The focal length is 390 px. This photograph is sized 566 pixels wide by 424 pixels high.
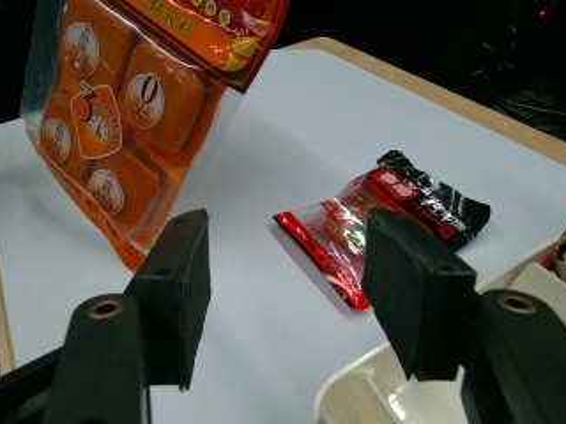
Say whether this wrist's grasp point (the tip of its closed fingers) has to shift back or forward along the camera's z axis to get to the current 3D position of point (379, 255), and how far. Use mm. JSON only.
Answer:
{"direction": "back", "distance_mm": 19}

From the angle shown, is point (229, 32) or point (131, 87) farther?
point (131, 87)

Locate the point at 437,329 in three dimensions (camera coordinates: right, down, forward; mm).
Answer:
(29, 22, 74)

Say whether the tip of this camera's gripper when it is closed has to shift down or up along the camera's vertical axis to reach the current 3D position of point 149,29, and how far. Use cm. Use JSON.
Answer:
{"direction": "up", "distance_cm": 12.1}

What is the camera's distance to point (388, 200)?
343 millimetres

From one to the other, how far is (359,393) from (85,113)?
10.27 inches

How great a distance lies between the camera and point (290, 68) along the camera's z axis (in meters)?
0.578

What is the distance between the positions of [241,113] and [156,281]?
43.6 centimetres

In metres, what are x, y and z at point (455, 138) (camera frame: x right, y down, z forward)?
(0.189, -0.081, 0.436)

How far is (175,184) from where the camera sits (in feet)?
0.822

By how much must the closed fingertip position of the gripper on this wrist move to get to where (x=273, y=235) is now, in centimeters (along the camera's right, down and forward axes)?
(-1.0, 1.4, 22.2)

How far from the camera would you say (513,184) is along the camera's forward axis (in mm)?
382

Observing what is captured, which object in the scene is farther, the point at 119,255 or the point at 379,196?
the point at 379,196

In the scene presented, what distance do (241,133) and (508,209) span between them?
282 millimetres

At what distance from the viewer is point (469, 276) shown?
0.233 ft

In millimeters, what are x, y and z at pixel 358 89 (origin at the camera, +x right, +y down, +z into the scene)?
(100, -166, 525)

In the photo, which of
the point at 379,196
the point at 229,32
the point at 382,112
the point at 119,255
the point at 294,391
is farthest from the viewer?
the point at 382,112

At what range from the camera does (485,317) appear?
67 millimetres

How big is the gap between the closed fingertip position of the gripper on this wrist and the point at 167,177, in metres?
0.162

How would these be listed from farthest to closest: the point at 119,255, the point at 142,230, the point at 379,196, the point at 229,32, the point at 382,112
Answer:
the point at 382,112 → the point at 379,196 → the point at 119,255 → the point at 142,230 → the point at 229,32

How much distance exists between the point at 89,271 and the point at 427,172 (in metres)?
0.328

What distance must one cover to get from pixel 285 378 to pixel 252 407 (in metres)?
0.027

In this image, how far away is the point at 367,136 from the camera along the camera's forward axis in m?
0.442

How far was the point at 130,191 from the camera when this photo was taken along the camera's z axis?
0.268m

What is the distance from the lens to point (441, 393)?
23.8cm

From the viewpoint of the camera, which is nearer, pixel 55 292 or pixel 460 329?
pixel 460 329

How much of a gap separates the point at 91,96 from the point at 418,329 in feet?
0.908
